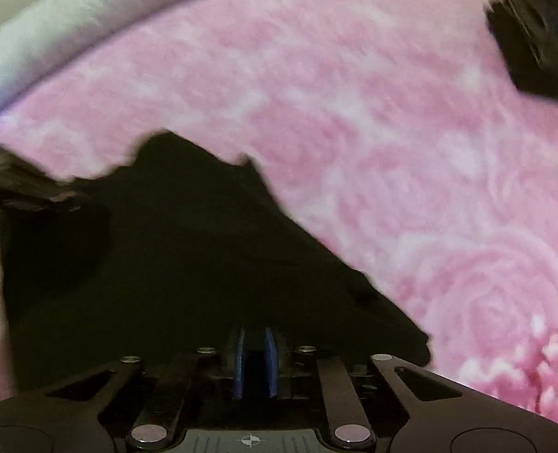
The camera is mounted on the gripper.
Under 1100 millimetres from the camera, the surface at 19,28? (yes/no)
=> Yes.
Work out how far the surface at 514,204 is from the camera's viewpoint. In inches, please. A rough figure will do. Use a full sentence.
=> The depth of the surface at 514,204 is 9 inches.
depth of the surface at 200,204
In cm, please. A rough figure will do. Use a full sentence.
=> The range from the camera to the surface at 200,204 is 26 centimetres.
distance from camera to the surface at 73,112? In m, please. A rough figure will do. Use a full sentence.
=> The surface at 73,112 lies at roughly 0.43 metres from the camera.
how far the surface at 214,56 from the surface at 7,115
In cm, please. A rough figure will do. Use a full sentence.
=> The actual distance between the surface at 214,56 and the surface at 7,115 is close to 44 centimetres.
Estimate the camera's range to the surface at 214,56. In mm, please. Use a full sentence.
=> Looking through the camera, the surface at 214,56 is about 416 millimetres away.
